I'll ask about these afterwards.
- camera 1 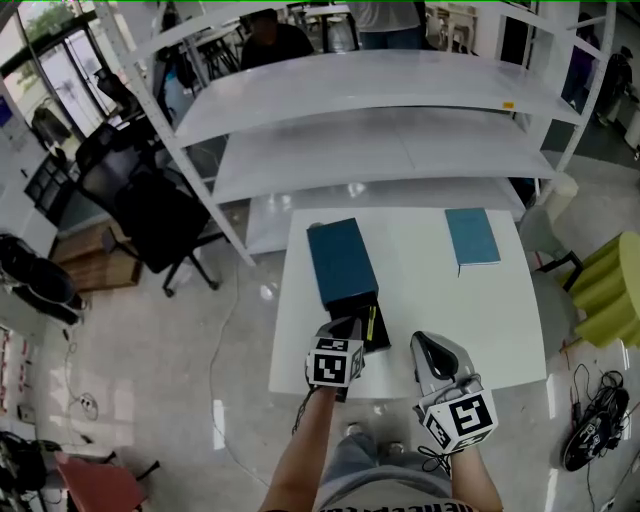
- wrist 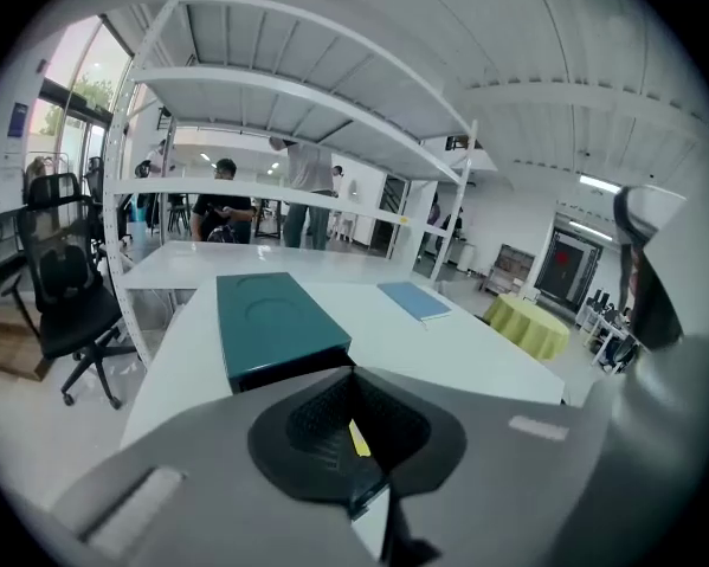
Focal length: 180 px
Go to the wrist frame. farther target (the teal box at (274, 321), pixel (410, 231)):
pixel (410, 231)
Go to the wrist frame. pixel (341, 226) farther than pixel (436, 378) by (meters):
3.7
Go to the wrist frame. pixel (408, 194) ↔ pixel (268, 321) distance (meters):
1.8
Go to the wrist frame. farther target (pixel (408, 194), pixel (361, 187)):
pixel (361, 187)
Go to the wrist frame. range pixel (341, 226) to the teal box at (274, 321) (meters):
4.0
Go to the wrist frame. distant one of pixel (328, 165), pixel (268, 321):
pixel (328, 165)
